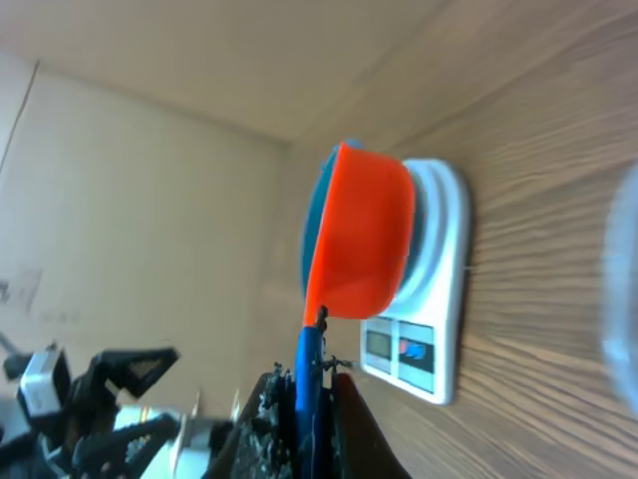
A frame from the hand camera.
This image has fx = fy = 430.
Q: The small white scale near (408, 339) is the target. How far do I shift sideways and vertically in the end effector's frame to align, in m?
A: right by 0.079 and down by 0.181
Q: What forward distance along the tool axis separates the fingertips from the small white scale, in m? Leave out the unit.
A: 0.253
